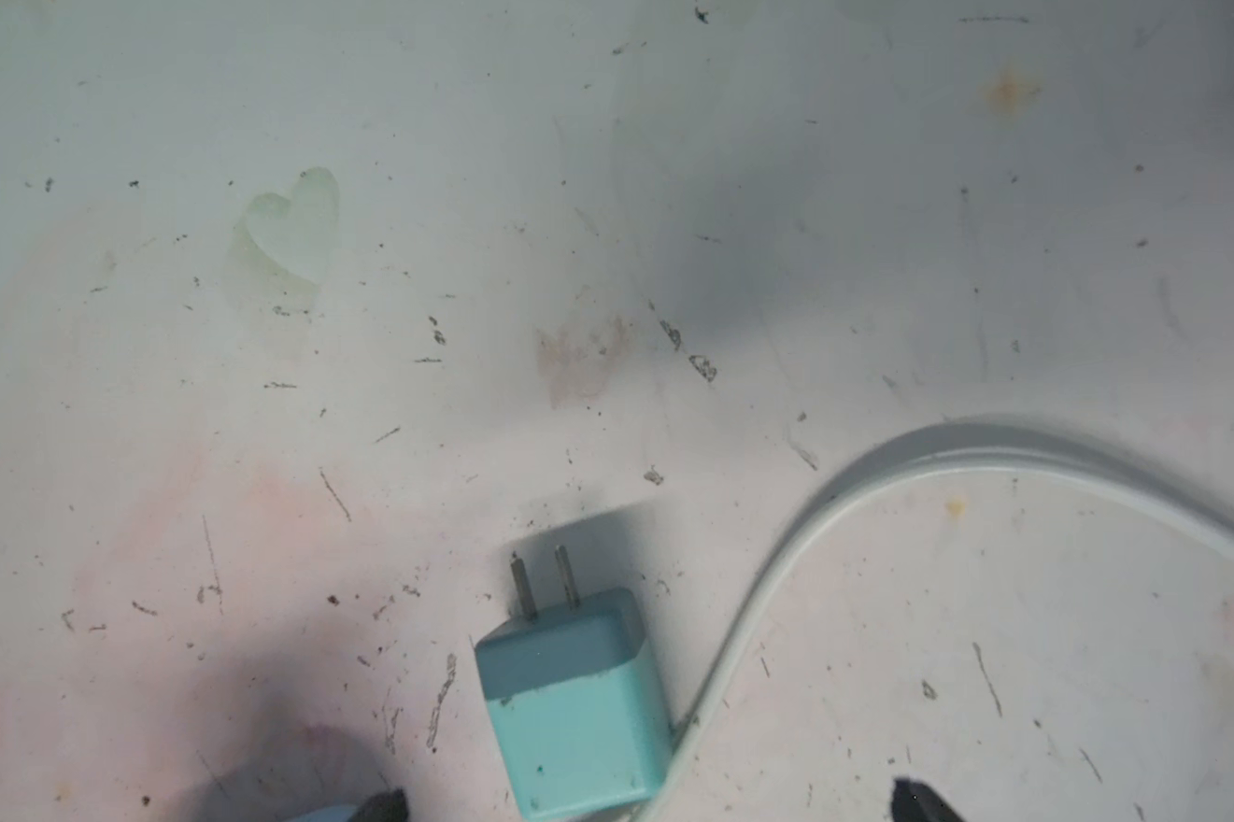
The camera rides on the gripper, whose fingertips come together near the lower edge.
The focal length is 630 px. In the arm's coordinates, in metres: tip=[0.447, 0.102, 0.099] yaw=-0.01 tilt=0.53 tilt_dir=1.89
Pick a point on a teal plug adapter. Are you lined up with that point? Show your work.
Teal plug adapter: at (574, 711)
Spot straight below the gripper: (691, 660)
Error right in the image: about -0.026 m
Error up in the image: about -0.007 m
Image right, in the arm's axes = (cos(yaw), sin(yaw)) = (cos(-0.01), sin(-0.01)) = (1.000, -0.010)
Image up, in the arm's axes = (-sin(yaw), cos(yaw)) = (0.010, 1.000)
Move = error right * image right + error up * image up = -0.026 * (1.000, -0.010) + (-0.007) * (0.010, 1.000) = (-0.026, -0.007) m
Goal = tip + move = (0.447, 0.102) + (-0.026, -0.007) = (0.421, 0.095) m
Distance to move = sqrt((-0.026)^2 + (-0.007)^2) = 0.027 m
Lined up (within 0.02 m)? 0.027 >= 0.02, so no
